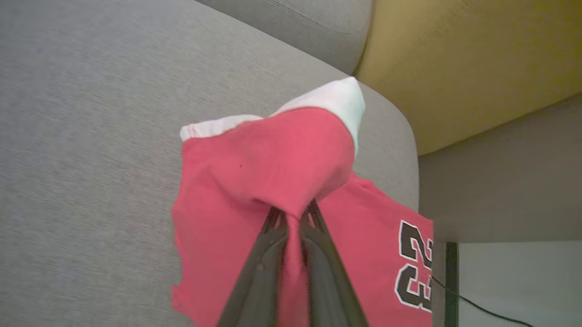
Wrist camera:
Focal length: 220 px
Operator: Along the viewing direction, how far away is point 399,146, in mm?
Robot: 364 millimeters
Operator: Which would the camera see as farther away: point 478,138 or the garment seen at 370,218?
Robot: point 478,138
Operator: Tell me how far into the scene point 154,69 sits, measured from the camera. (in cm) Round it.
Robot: 24 centimeters
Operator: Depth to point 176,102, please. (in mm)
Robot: 232 millimeters
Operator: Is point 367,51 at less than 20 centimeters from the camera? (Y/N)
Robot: N
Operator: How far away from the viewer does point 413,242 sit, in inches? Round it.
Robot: 12 inches
